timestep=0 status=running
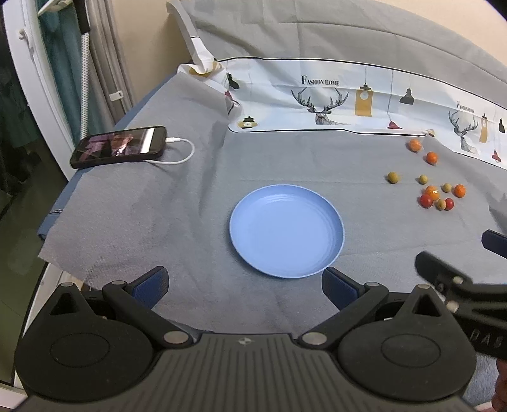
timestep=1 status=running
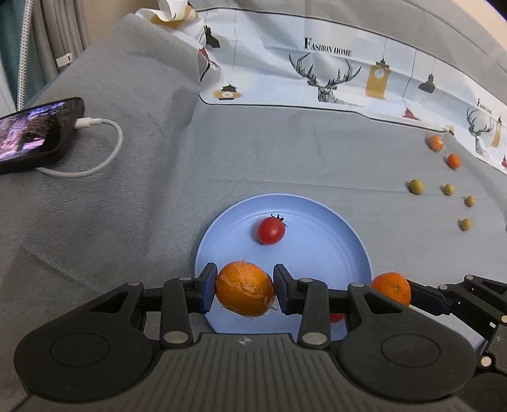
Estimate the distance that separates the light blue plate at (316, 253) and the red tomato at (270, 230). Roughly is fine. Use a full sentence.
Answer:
Measured in 3D, the distance from the light blue plate at (316, 253) to the red tomato at (270, 230) is 6 cm.
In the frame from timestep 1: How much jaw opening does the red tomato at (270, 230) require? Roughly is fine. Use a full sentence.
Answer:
The red tomato at (270, 230) measures 4 cm across.
